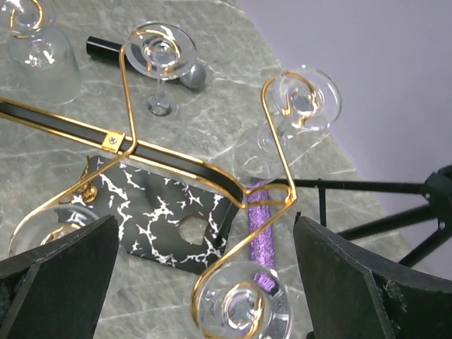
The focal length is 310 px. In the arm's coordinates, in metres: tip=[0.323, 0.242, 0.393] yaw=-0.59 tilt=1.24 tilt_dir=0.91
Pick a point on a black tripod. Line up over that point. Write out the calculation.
Black tripod: pixel (439, 189)
Going straight down, the gripper lands at: (171, 276)
Gap right in the image ≈ 0.242 m
Gap up in the image ≈ 0.065 m
Image right, in the arm's axes = (cos(yaw), sin(yaw)) = (cos(-0.59), sin(-0.59)) = (0.831, -0.556)
Image up, in the arm's axes = (-sin(yaw), cos(yaw)) = (0.556, 0.831)
Move = gap right * image right + gap up * image up = 0.242 * (0.831, -0.556) + 0.065 * (0.556, 0.831) = (0.237, -0.081) m
Target = tip + move = (0.323, 0.242) + (0.237, -0.081) = (0.560, 0.161) m
Length of the move = sqrt(0.237^2 + (-0.081)^2) = 0.250 m
Lined up before the move (within 0.02 m)? 0.250 >= 0.02, so no
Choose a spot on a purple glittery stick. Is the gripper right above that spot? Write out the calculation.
Purple glittery stick: pixel (261, 244)
Going straight down, the gripper lands at: (171, 276)
Gap right in the image ≈ 0.145 m
Gap up in the image ≈ 0.050 m
Image right, in the arm's axes = (cos(yaw), sin(yaw)) = (cos(-0.59), sin(-0.59)) = (0.831, -0.556)
Image up, in the arm's axes = (-sin(yaw), cos(yaw)) = (0.556, 0.831)
Move = gap right * image right + gap up * image up = 0.145 * (0.831, -0.556) + 0.050 * (0.556, 0.831) = (0.148, -0.039) m
Target = tip + move = (0.323, 0.242) + (0.148, -0.039) = (0.471, 0.203) m
Length of the move = sqrt(0.148^2 + (-0.039)^2) = 0.153 m
Lined up (within 0.02 m)? 0.153 >= 0.02, so no
